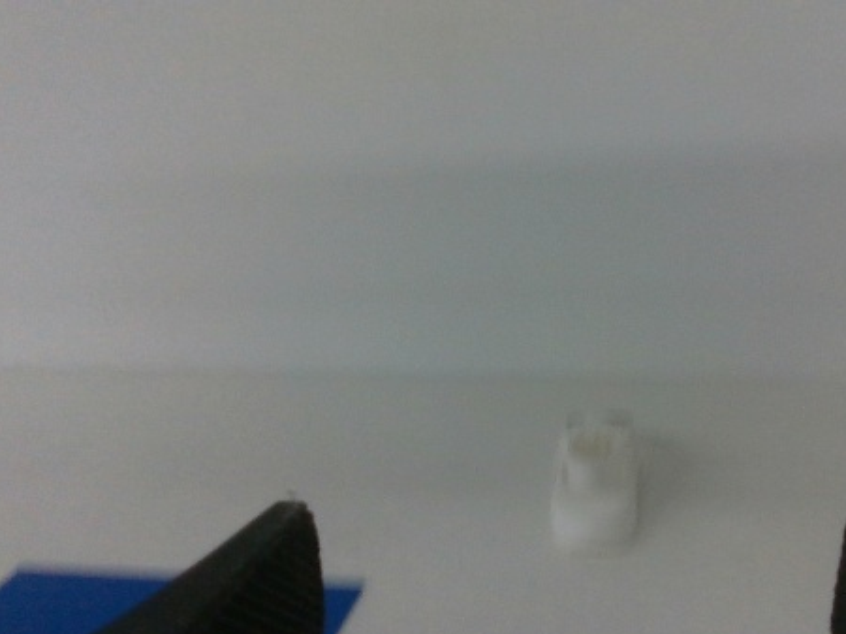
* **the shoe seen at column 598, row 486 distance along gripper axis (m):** 0.320
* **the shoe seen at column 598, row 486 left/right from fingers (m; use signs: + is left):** -0.028
